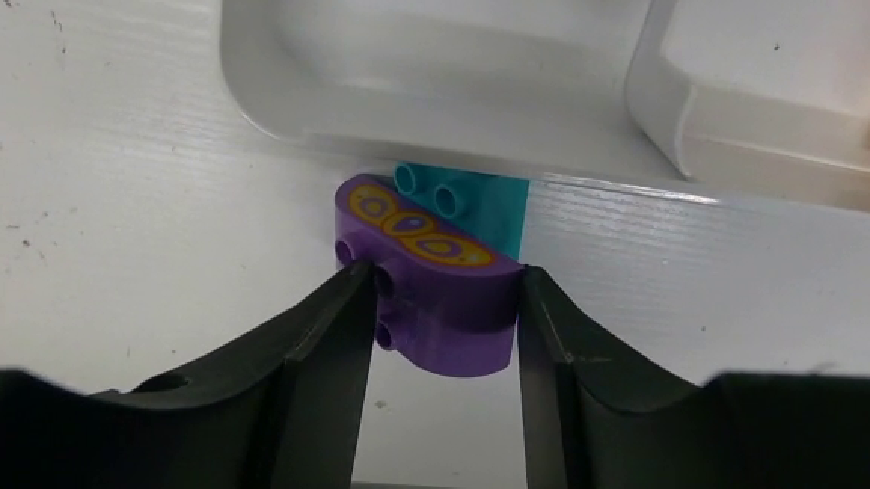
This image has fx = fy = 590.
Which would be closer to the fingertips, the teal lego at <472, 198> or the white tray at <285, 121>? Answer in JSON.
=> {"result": "teal lego"}
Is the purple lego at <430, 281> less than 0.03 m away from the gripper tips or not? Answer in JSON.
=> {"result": true}
